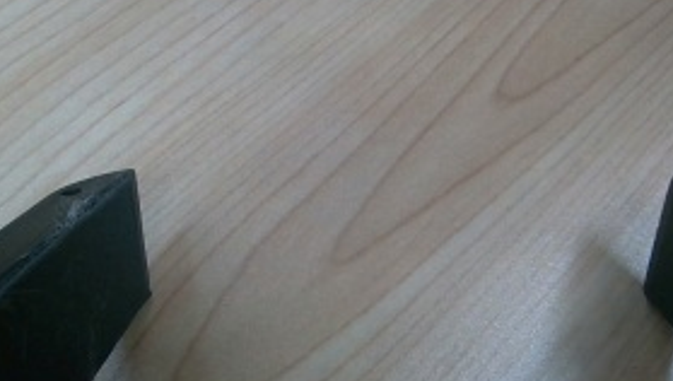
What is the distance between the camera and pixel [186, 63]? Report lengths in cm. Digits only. 11.7
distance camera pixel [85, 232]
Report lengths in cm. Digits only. 7.0
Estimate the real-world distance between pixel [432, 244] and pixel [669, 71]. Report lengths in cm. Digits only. 7.1
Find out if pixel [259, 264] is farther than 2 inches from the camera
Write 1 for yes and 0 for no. 1
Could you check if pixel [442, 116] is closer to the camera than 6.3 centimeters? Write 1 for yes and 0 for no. 0
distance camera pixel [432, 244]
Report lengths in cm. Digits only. 10.1
